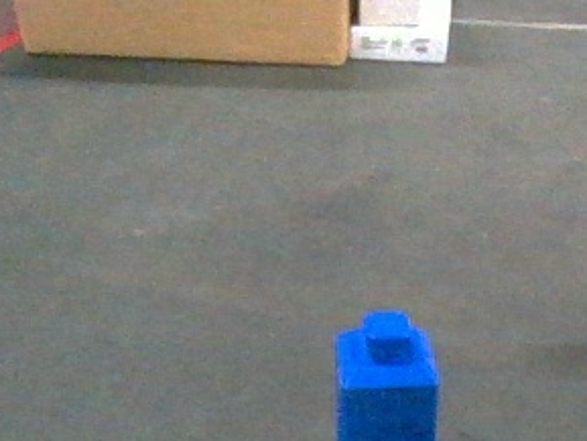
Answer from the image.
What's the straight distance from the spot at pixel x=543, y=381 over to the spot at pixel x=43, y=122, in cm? 68.7
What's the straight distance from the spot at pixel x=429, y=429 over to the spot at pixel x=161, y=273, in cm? 30.8
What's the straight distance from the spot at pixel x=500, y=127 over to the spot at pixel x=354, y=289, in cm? 43.2
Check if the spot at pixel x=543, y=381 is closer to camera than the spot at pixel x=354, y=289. Yes.
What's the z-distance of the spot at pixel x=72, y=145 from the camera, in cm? 90.5
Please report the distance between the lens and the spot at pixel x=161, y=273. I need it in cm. 63.5
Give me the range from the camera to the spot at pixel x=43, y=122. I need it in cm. 97.7
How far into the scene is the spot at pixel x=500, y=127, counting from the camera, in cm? 95.3
